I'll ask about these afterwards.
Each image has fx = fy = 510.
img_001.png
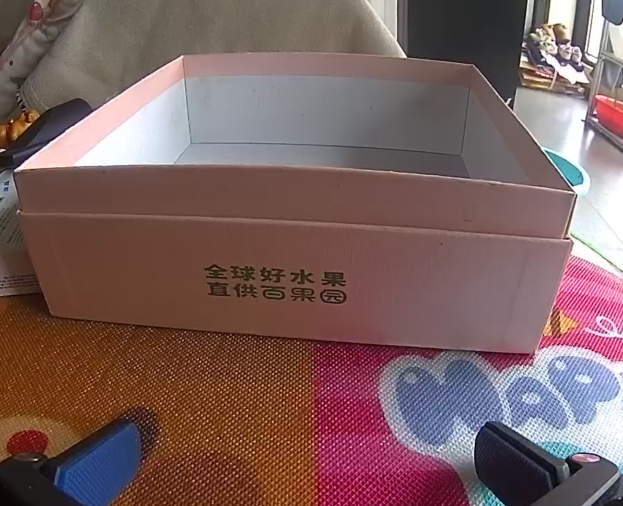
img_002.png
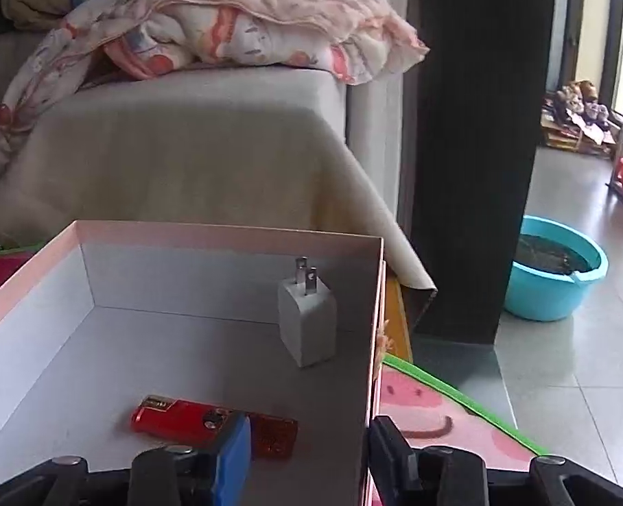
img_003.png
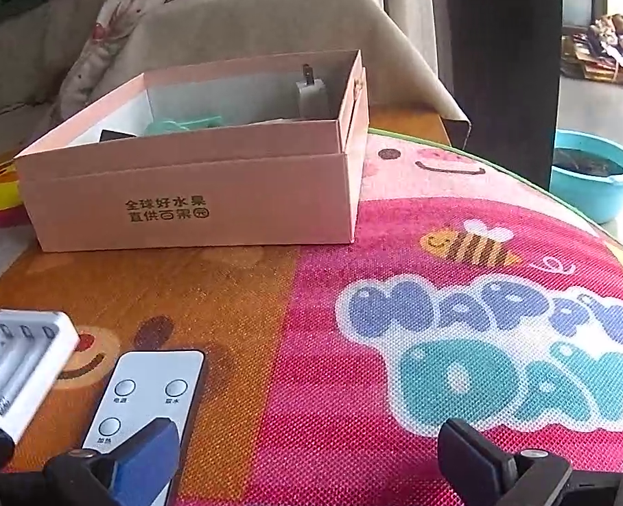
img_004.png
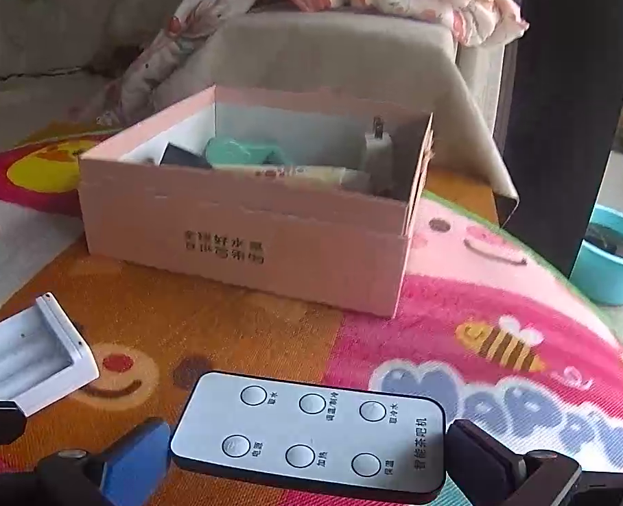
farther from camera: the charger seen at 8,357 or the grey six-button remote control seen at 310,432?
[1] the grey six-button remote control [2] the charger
[2]
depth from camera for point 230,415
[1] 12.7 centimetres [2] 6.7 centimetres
[1]
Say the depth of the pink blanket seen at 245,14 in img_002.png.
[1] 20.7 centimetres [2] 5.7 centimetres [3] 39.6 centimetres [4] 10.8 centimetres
[3]
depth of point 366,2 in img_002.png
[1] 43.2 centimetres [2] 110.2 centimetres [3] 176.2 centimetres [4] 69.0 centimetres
[1]
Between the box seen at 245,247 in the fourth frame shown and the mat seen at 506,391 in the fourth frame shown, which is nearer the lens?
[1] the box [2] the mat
[2]
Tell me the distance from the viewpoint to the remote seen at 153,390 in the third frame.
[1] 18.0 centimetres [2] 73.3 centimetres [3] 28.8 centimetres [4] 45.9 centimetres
[1]
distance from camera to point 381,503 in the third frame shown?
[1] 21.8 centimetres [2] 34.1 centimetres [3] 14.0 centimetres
[3]
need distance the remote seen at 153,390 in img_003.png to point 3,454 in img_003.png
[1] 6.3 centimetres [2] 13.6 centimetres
[1]
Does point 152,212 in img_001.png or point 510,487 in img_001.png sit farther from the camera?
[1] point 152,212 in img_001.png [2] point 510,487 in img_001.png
[1]
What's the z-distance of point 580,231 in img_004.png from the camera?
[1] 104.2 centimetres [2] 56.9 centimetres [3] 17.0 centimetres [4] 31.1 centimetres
[1]
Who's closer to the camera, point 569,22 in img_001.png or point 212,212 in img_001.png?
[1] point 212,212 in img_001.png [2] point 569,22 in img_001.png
[1]
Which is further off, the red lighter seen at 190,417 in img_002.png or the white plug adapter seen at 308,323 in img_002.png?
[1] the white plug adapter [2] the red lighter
[1]
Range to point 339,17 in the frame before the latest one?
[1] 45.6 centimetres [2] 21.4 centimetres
[1]
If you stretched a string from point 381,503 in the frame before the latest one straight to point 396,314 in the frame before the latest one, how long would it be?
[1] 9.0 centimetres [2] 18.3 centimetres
[1]
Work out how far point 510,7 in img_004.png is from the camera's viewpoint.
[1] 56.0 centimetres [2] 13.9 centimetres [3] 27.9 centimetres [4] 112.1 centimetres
[1]
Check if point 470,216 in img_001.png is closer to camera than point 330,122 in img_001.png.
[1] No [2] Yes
[2]
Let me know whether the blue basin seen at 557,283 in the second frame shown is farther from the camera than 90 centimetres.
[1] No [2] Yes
[2]
